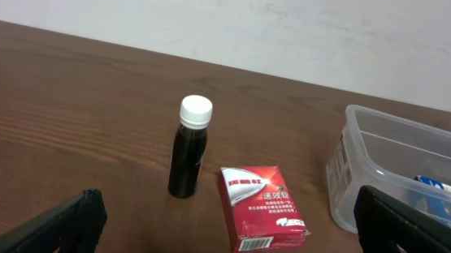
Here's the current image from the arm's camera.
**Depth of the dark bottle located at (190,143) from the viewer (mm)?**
251 millimeters

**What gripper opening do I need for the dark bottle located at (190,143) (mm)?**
29 millimeters

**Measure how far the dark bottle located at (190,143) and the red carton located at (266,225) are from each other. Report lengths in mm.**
102 millimeters

